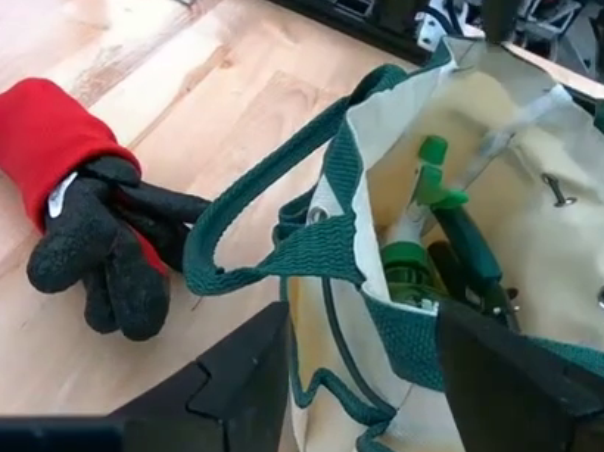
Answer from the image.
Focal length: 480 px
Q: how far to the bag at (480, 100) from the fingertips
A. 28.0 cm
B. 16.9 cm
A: B.
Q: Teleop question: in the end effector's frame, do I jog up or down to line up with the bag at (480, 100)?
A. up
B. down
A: A.
